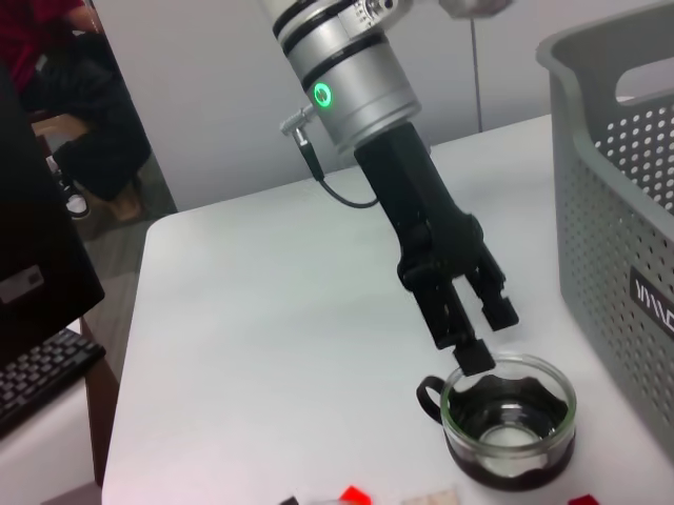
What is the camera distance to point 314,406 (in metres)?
0.45

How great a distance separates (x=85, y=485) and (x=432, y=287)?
0.52 meters

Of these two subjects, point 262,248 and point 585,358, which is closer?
point 585,358

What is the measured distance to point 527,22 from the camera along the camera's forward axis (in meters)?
0.72

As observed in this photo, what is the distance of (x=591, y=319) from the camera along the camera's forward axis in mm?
422

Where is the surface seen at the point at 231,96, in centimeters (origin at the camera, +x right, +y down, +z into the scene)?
(-12.9, -18.4, 73.7)

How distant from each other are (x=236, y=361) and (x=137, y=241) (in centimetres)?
180.9

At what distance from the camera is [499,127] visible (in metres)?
0.74

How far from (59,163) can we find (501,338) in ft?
6.66

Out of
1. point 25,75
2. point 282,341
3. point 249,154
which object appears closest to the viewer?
point 282,341

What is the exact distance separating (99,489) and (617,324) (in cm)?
57.4

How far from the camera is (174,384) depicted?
1.644 ft

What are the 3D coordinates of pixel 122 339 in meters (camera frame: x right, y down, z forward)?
(-0.605, 0.228, 1.761)

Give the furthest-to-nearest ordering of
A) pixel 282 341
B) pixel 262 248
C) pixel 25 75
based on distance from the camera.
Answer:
pixel 25 75, pixel 262 248, pixel 282 341

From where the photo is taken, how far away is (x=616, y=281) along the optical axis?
1.208ft

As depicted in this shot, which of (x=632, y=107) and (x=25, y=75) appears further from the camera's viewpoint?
(x=25, y=75)

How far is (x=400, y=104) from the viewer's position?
35.8cm

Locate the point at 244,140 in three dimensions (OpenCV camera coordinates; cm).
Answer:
(-11.8, -13.9, 76.8)

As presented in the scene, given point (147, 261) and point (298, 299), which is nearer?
point (298, 299)

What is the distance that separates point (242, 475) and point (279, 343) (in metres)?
0.12

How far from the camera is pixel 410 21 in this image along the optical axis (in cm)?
70.9

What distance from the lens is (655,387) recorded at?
1.160 ft

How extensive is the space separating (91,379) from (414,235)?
0.64 metres
